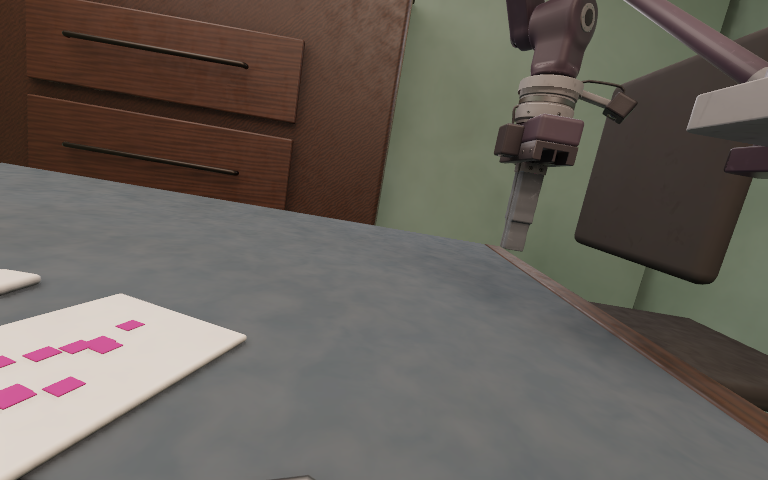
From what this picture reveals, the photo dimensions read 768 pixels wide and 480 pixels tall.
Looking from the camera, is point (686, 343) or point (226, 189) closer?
point (686, 343)

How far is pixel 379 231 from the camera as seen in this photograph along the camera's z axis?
0.950 meters

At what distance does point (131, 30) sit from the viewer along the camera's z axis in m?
1.304

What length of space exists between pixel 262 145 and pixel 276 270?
3.441ft

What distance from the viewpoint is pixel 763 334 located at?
1.577 meters

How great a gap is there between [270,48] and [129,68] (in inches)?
21.73

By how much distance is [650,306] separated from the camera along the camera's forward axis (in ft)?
7.307

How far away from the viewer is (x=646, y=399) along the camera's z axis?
30.1 cm

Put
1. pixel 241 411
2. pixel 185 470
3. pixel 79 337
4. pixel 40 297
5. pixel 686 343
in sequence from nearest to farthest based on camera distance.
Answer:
pixel 185 470 < pixel 241 411 < pixel 79 337 < pixel 40 297 < pixel 686 343

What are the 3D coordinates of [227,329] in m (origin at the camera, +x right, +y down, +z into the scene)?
(-0.129, 0.074, 0.286)

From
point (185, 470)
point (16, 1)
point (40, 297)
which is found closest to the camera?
point (185, 470)

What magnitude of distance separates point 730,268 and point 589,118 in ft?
3.505

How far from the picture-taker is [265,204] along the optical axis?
141.9 cm

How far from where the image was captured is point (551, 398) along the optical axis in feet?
0.910

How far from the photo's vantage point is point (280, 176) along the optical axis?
1.398 metres

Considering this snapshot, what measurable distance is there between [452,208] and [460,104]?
24.29 inches

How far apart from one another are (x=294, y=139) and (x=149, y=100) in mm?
590

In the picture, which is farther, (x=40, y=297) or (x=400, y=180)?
(x=400, y=180)

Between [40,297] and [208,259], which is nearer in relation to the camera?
[40,297]

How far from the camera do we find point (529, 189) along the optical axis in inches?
16.32

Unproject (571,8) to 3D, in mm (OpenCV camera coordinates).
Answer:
(197, -243, 363)

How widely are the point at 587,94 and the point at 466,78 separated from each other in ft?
5.981

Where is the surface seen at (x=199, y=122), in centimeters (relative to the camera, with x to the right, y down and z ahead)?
(-74.1, -47.2, 138.9)
